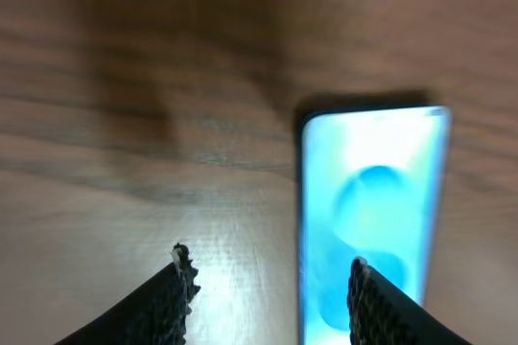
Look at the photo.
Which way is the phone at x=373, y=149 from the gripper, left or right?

Right

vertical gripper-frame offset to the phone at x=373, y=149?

Up by 18 mm

